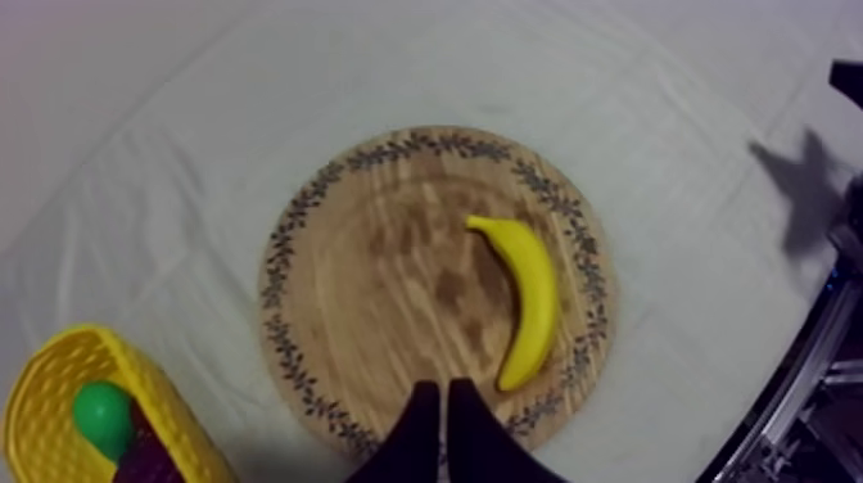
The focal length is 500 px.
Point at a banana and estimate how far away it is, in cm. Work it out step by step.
Location: (527, 298)
Opposite edges: (505, 219), (535, 376)
Size in pixels = sqrt((535 - 505)**2 + (376 - 219)**2) = 160 px
True size ~ 14.2 cm
Distance from the camera = focal length * true size / size in pixels = 500 * 14.2 / 160 = 44.4 cm
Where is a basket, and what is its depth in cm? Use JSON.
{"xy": [53, 387], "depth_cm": 37.2}
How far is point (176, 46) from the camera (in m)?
0.491
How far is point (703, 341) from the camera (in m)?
0.413
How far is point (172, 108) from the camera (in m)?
0.540
